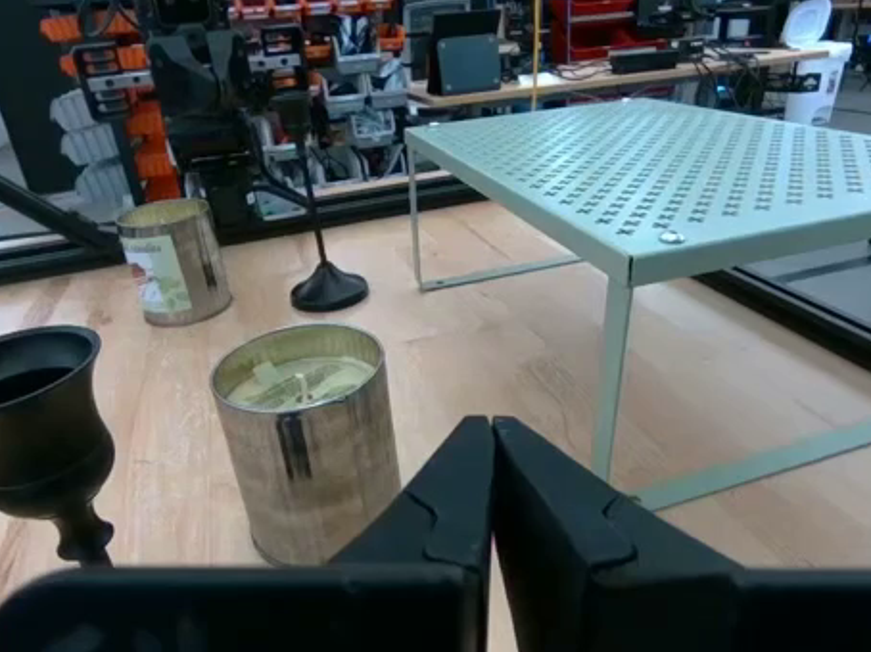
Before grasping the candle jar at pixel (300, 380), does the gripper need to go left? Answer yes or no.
Yes.
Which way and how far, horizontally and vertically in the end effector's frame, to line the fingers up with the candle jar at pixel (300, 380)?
It's 6.8 centimetres to the left and 6.6 centimetres down.
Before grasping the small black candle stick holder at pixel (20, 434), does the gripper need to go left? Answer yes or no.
Yes.
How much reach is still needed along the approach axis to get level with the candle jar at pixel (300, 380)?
16.7 centimetres from the fingertips.
